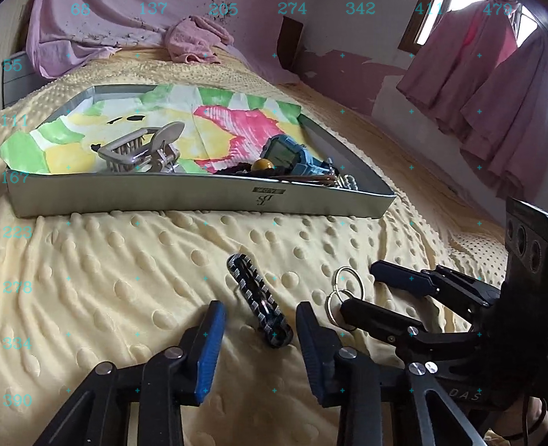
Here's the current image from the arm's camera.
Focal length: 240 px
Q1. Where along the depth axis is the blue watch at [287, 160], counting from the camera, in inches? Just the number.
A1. 7.9

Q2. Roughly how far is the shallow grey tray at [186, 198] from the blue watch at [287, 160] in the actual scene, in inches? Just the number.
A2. 3.8

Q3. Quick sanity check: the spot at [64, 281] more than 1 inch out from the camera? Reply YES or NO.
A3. YES

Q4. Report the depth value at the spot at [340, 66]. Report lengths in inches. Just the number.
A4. 49.0

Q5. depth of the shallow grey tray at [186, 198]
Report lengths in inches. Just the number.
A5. 5.4

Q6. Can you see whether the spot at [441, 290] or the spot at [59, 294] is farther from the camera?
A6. spot at [441, 290]

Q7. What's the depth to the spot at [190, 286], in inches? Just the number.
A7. 4.3

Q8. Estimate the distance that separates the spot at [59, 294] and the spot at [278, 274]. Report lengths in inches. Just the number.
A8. 4.7

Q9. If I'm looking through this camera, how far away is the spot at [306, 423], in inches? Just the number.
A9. 3.1

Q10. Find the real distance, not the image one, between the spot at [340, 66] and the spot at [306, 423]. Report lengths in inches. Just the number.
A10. 65.1

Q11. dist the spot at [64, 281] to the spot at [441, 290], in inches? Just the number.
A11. 9.6

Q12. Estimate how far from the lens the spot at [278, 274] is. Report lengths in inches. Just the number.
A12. 5.4

